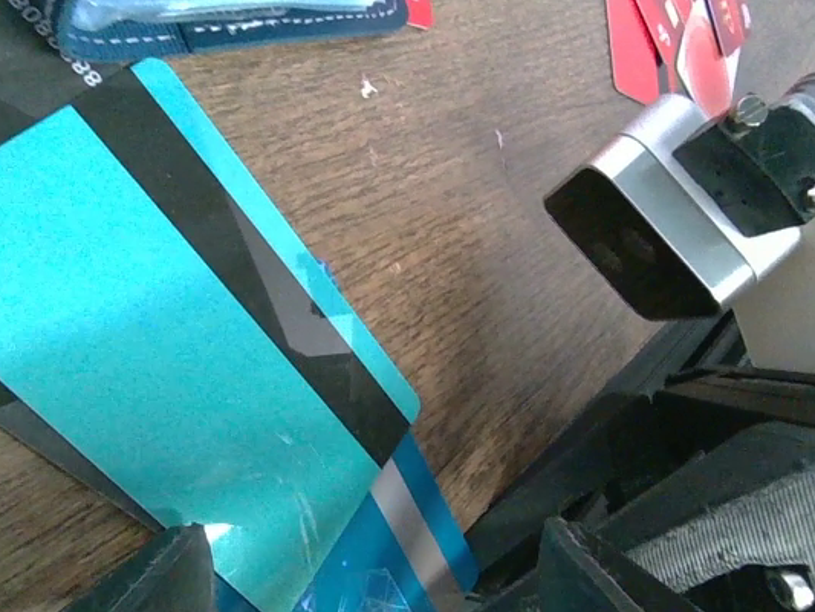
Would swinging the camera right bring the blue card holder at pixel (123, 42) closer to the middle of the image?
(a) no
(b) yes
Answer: (a)
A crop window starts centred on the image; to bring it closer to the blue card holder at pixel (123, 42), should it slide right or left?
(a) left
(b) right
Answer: (a)
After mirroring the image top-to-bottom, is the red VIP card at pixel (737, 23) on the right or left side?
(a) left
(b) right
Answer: (b)
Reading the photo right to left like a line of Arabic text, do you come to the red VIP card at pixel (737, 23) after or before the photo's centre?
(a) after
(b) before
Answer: (b)
